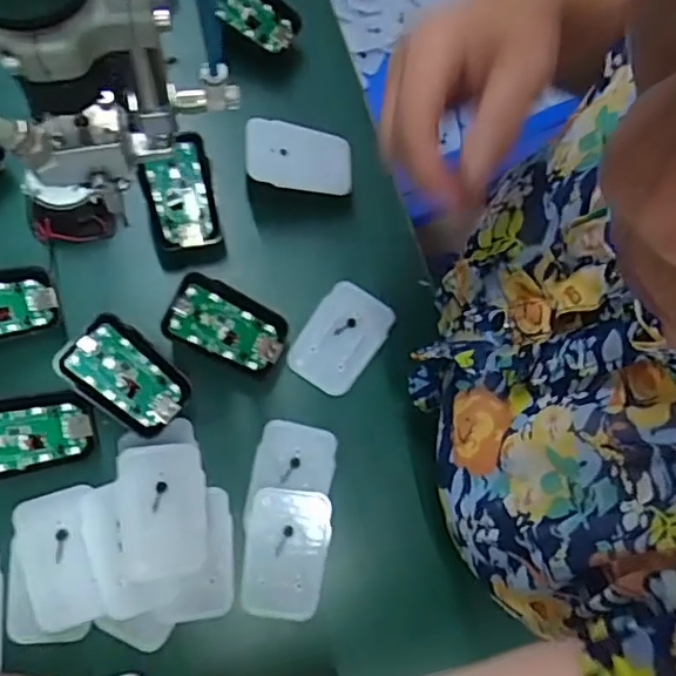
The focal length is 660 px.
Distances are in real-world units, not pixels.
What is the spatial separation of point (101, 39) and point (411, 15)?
29.65 inches

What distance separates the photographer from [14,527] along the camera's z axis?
1.196 ft

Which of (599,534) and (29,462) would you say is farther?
(29,462)

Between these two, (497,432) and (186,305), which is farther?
(186,305)

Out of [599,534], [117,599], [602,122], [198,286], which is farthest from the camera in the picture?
[198,286]

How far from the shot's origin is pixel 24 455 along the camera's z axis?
36.0cm

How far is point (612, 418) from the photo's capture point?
0.238 meters

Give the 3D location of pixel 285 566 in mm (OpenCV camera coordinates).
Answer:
(-30, 130, 377)

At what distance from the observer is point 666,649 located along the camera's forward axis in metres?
0.180

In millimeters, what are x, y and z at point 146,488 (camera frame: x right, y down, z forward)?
(-105, 83, 365)

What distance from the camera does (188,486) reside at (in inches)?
14.59

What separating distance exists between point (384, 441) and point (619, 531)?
28.2 cm

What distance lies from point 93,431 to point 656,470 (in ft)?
0.951

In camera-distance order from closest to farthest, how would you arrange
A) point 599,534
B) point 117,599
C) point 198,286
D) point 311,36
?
point 599,534, point 117,599, point 198,286, point 311,36

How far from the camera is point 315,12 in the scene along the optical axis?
1.584 feet

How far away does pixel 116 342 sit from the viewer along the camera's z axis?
380 millimetres

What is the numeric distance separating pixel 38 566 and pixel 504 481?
252mm

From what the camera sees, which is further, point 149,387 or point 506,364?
point 149,387

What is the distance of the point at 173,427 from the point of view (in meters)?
0.386

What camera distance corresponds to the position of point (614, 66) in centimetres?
30.8

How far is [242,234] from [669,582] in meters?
0.328

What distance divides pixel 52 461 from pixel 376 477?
0.847 ft

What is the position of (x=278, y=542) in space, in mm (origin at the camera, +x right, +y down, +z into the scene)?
(-34, 118, 382)
